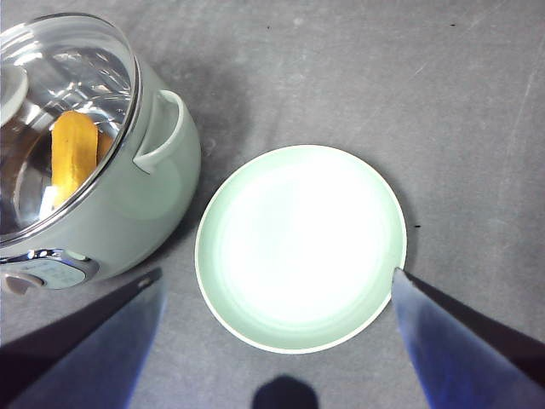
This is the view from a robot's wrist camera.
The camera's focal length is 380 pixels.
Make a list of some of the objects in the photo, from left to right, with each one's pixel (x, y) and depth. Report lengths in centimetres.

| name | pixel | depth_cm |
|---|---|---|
| glass pot lid | [69, 87] | 43.7 |
| yellow corn cob | [74, 135] | 40.5 |
| light green plate | [299, 250] | 37.6 |

